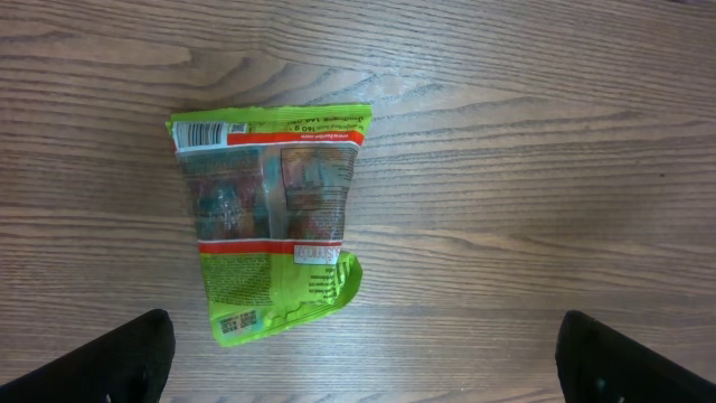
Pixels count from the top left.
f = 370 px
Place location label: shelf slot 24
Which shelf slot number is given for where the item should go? The item should go in shelf slot 24.
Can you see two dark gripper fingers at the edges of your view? Yes, both are visible.
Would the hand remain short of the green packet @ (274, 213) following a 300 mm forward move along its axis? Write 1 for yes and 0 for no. 0
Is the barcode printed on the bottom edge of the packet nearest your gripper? No, the striped barcode is at the packet's top left corner, away from the gripper.
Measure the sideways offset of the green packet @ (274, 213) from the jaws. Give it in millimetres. The sideways correction needed to align the end effector with the green packet @ (274, 213) is 57 mm to the left.
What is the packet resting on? A wood-grain surface.
